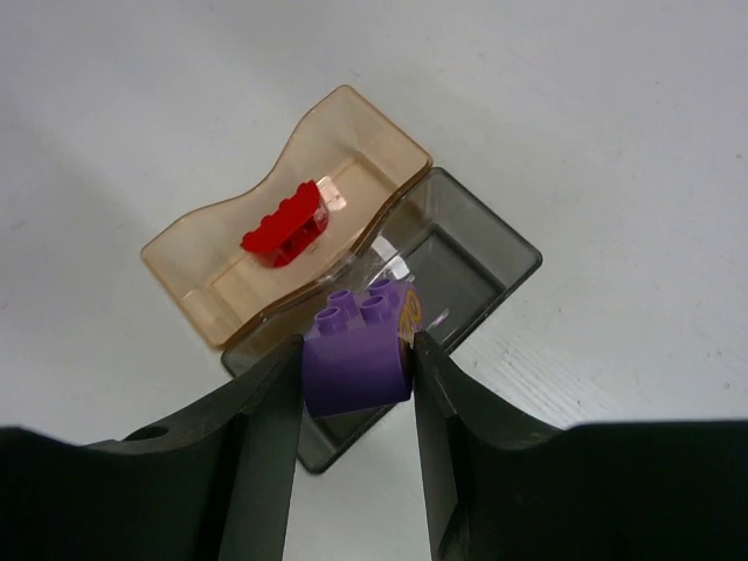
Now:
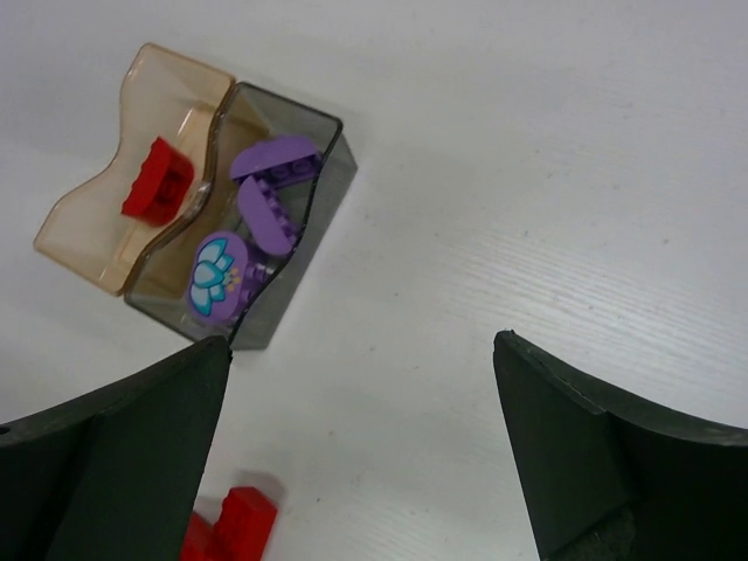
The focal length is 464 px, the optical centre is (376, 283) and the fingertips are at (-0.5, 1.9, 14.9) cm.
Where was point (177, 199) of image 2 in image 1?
[299, 247]
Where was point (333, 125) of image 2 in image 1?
[529, 255]
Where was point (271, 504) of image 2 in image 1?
out of view
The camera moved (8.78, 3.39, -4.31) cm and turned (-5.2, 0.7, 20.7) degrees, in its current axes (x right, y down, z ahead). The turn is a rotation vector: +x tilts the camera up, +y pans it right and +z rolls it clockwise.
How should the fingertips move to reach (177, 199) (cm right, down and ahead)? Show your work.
Match in image 1: (299, 247)
Lens distortion: small
Without the rotation = (299, 247) rotated by (5.2, -0.7, -20.7) degrees = (277, 236)
Disparity in x = 277 - 177 = 100 px
Pixels from centre = 277 - 376 = -99 px
Depth = (focal length * move right - pixels from centre * move ahead) / disparity = (464 * 8.78 - (-99) * (-4.31)) / 100 = (4073.92 - 426.69) / 100 = 3647.23 / 100 = 36.5 cm
Right of the camera: about -15.8 cm
Down from the camera: about -6.7 cm
From the fingertips = (right, down, depth) - fingertips = (-15.8, -6.7, 36.5) - (-0.5, 1.9, 14.9) = (-15.3, -8.6, 21.6) cm
Would closing now pinch that exact spot? no
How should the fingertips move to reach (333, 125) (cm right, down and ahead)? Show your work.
Match in image 1: (529, 255)
Lens distortion: small
Without the rotation = (529, 255) rotated by (5.2, -0.7, -20.7) degrees = (498, 161)
Disparity in x = 498 - 333 = 165 px
Pixels from centre = 498 - 376 = 122 px
Depth = (focal length * move right - pixels from centre * move ahead) / disparity = (464 * 8.78 - 122 * (-4.31)) / 165 = (4073.92 - (-525.82)) / 165 = 4599.74 / 165 = 27.9 cm
Right of the camera = (x - centre x) * depth / focal length = (333 - 376) * 27.9 / 464 = -2.6 cm
Down from the camera = (y - centre y) * depth / focal length = (125 - 283) * 27.9 / 464 = -9.5 cm
From the fingertips = (right, down, depth) - fingertips = (-2.6, -9.5, 27.9) - (-0.5, 1.9, 14.9) = (-2.1, -11.4, 13.0) cm
Would closing now pinch that exact spot? no
